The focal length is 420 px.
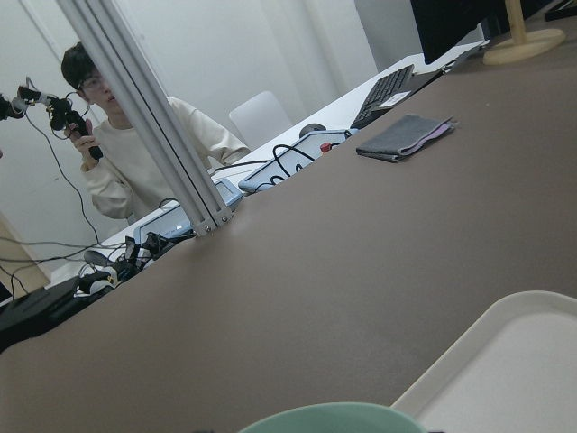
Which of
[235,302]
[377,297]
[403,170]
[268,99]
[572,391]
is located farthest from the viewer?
[268,99]

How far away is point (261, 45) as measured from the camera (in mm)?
2690

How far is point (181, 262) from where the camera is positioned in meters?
0.65

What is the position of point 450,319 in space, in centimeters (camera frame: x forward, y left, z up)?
(33.8, -13.0, -8.1)

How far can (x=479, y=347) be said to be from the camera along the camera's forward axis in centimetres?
30.0

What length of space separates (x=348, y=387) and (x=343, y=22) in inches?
94.11

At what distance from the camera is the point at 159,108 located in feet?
2.04

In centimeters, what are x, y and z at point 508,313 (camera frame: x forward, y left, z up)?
(30.9, -16.2, -7.0)

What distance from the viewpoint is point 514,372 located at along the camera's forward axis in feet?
0.90

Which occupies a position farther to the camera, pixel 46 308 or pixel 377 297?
pixel 46 308

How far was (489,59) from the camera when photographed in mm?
866

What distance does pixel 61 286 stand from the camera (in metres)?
0.73

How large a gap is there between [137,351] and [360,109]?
107.9 centimetres

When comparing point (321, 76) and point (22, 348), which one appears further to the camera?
point (321, 76)

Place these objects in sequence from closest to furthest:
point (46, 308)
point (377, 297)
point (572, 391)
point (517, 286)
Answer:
point (572, 391), point (517, 286), point (377, 297), point (46, 308)

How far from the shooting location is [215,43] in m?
2.56

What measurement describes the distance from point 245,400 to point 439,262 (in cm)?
21.9

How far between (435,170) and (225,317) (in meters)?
0.33

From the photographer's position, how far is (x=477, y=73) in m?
0.84

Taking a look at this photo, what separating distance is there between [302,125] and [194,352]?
1.16m

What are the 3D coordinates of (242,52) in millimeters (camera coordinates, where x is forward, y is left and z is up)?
(2649, 291, 1050)

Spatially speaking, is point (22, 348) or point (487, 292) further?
point (22, 348)

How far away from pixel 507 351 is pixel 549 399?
1.68 inches
